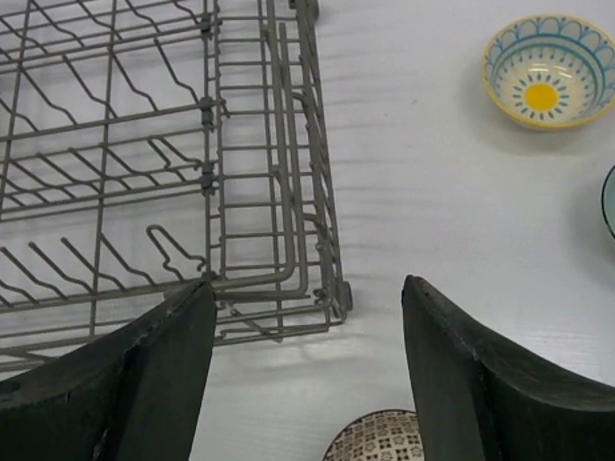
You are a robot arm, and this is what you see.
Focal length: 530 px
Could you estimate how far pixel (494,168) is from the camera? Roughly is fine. 49 cm
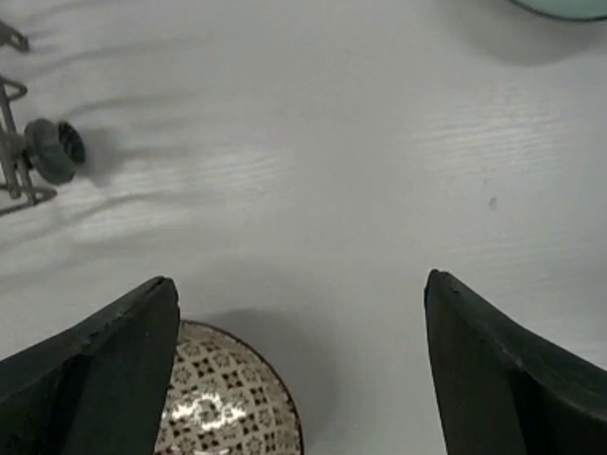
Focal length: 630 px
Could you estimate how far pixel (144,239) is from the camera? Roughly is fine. 35 cm
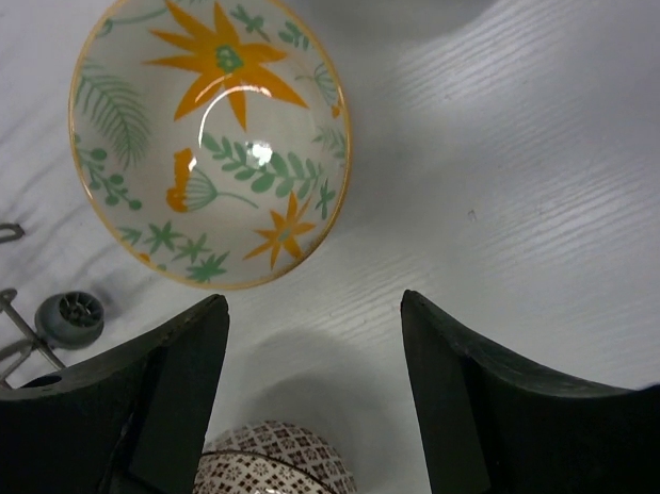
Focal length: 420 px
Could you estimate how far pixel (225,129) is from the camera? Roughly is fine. 21 cm
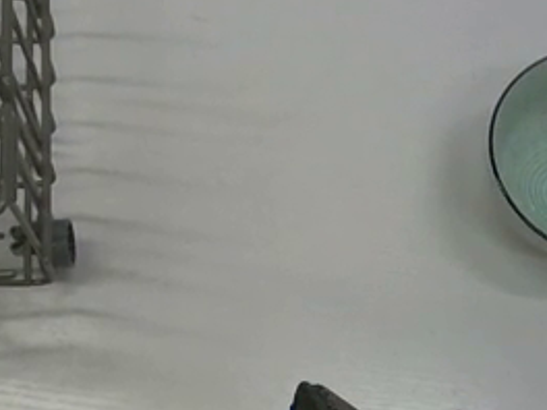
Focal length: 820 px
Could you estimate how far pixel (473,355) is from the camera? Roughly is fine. 44 cm
